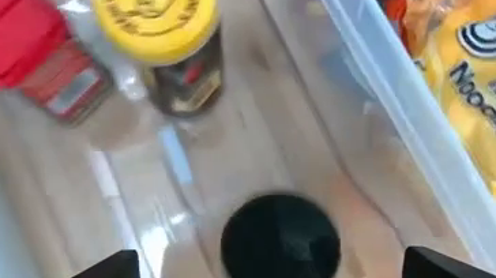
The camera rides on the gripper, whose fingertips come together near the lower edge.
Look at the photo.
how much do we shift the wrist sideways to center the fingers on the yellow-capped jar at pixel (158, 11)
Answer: Left: 4.2 centimeters.
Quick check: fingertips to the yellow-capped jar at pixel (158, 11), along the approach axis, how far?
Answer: 8.8 centimeters.
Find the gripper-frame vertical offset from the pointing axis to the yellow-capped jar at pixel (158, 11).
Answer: Up: 6.4 centimeters.
